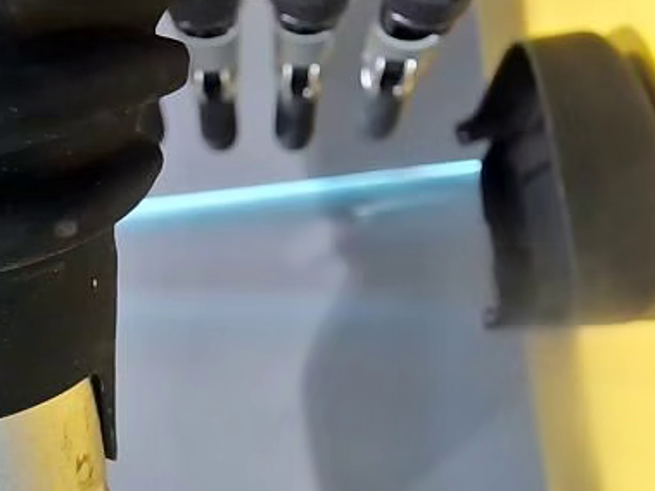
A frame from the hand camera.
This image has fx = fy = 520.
the surface at column 334, row 293 depth (from camera): 0.892 m
distance from the surface at column 654, row 201 to the surface at column 220, row 18: 0.260 m
distance from camera to the surface at column 220, row 18: 0.112 m
distance from the surface at column 636, row 94 to the surface at column 334, row 293: 0.630 m
the surface at column 654, row 201 farther than the surface at column 405, row 75 by: 0.137 m
